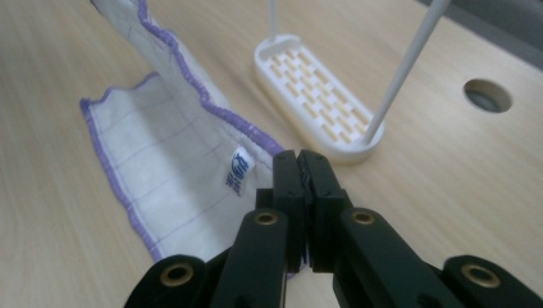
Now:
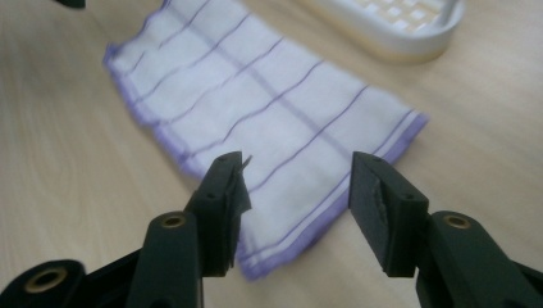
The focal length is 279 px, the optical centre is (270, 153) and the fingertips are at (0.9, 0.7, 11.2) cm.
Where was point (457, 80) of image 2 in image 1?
[372, 185]
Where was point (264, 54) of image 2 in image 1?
[230, 139]
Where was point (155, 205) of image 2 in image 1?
[101, 280]
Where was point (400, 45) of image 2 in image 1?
[334, 154]
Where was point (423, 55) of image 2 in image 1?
[350, 162]
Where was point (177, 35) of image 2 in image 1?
[161, 104]
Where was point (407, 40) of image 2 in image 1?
[339, 152]
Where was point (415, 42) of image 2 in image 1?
[344, 154]
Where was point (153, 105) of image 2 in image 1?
[127, 176]
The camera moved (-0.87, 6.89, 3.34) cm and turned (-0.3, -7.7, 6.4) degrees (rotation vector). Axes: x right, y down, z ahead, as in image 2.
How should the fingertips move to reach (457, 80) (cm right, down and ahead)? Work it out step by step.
Same point in image 1: (372, 185)
Lens distortion: small
Without the rotation = (372, 185) rotated by (0.3, 7.7, -6.4) degrees = (420, 171)
Shift in y = 171 - 80 = 91 px
Pixels from centre = 171 - 153 = 18 px
Depth = (focal length * move down - pixels from centre * move ahead) / shift = (279 * 6.89 - 18 * 3.34) / 91 = (1922.31 - 60.12) / 91 = 1862.19 / 91 = 20.5 cm
Right of the camera = (x - centre x) * depth / focal length = (457 - 270) * 20.5 / 279 = 13.7 cm
Down from the camera = (y - centre y) * depth / focal length = (80 - 153) * 20.5 / 279 = -5.4 cm
From the fingertips = (right, down, depth) - fingertips = (13.7, -5.4, 20.5) - (0.9, 0.7, 11.2) = (12.8, -6.1, 9.3) cm
If I closed now, would that point be between the fingertips? no
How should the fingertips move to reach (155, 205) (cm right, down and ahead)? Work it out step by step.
Same point in image 1: (101, 280)
Lens distortion: small
Without the rotation = (101, 280) rotated by (0.3, 7.7, -6.4) degrees = (163, 285)
Shift in y = 285 - 205 = 80 px
Pixels from centre = 285 - 153 = 132 px
Depth = (focal length * move down - pixels from centre * move ahead) / shift = (279 * 6.89 - 132 * 3.34) / 80 = (1922.31 - 440.88) / 80 = 1481.43 / 80 = 18.5 cm
Right of the camera = (x - centre x) * depth / focal length = (155 - 270) * 18.5 / 279 = -7.6 cm
Down from the camera = (y - centre y) * depth / focal length = (205 - 153) * 18.5 / 279 = 3.4 cm
From the fingertips = (right, down, depth) - fingertips = (-7.6, 3.4, 18.5) - (0.9, 0.7, 11.2) = (-8.5, 2.7, 7.3) cm
If I closed now, would that point be between the fingertips? no
